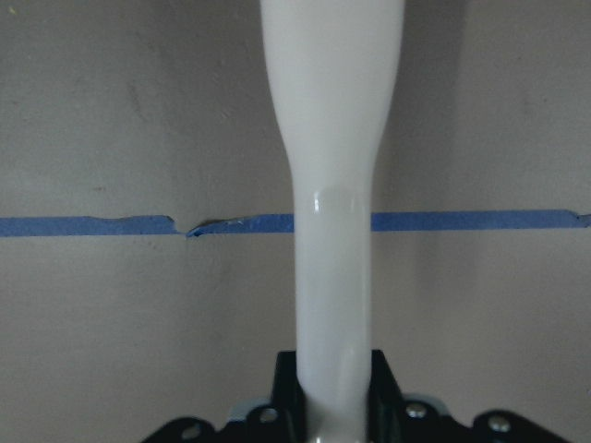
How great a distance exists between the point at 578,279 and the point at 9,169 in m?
0.277

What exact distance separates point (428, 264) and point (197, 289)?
117mm

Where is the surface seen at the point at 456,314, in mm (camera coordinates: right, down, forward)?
(84, 48, 226)

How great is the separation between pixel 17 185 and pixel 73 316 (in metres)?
0.073

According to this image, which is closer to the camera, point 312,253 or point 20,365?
point 312,253

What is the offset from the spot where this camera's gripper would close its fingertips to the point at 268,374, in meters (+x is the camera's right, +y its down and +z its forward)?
(-0.028, 0.028, 0.084)

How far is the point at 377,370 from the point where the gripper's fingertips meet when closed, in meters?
0.027

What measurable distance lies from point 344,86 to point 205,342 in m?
0.166

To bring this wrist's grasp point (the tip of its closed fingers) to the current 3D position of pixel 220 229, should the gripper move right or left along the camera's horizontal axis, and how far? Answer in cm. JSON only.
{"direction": "left", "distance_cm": 4.8}

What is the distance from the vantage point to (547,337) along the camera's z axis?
0.772 ft

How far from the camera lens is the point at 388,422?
0.391ft

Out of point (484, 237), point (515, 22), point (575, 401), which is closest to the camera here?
point (515, 22)

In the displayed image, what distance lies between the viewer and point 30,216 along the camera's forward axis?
19.8cm

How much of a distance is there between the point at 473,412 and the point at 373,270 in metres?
0.124

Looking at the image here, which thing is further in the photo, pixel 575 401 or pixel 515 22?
pixel 575 401

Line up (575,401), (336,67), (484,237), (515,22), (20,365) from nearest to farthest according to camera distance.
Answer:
(336,67)
(515,22)
(484,237)
(20,365)
(575,401)

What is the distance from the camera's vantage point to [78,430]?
0.262 m

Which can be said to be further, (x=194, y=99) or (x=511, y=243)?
(x=511, y=243)

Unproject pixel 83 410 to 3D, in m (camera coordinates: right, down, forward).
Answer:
(-0.127, 0.112, 0.255)

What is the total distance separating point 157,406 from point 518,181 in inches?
9.12

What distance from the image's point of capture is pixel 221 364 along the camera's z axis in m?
0.240

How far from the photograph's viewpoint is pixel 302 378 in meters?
0.133

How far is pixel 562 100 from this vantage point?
0.178 meters

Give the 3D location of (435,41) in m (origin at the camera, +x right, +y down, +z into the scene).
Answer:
(0.054, -0.071, 0.167)

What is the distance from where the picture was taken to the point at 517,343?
0.777 ft

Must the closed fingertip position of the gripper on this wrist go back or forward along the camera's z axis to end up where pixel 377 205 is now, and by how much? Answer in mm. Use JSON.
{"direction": "forward", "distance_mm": 37}

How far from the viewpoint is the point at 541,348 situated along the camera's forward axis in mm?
239
